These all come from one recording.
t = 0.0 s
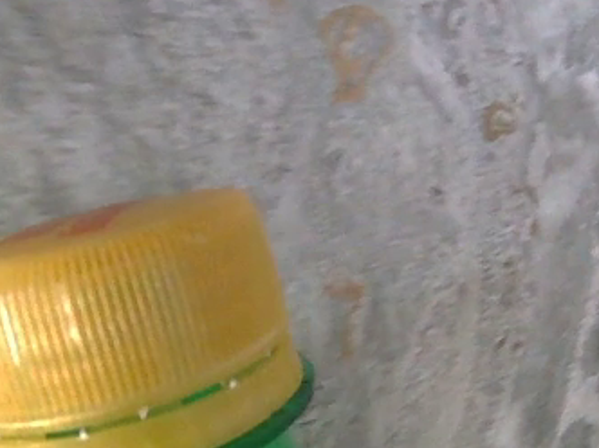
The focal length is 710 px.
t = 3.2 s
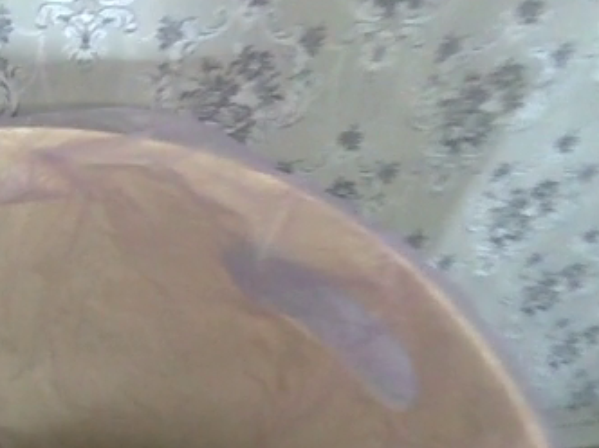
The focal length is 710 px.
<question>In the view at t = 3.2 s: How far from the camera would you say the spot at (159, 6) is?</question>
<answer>0.255 m</answer>
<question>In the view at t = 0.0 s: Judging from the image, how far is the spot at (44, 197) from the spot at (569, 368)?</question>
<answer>0.111 m</answer>
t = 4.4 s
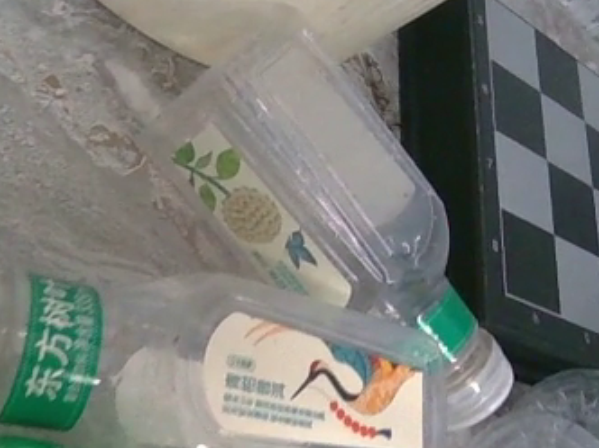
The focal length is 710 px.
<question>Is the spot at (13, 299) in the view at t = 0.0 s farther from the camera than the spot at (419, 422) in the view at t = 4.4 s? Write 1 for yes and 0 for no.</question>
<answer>0</answer>
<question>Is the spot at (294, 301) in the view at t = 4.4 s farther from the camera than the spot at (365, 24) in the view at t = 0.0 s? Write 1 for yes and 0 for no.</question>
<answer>1</answer>
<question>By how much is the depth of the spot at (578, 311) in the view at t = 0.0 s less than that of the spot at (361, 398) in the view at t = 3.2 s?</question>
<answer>0.099 m</answer>
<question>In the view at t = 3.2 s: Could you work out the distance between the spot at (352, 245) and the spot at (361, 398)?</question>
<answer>0.057 m</answer>
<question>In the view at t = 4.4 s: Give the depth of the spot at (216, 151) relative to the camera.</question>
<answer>0.226 m</answer>
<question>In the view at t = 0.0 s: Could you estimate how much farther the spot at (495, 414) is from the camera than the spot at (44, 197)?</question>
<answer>0.045 m</answer>
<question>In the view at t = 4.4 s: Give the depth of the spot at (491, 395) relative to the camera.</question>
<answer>0.265 m</answer>
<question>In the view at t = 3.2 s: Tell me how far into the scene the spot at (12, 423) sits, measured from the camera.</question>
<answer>0.315 m</answer>
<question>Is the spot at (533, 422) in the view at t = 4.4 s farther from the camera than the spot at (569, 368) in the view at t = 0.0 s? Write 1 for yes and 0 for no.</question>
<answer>1</answer>
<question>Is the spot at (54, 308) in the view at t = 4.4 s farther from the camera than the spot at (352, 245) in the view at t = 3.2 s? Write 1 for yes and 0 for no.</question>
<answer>0</answer>
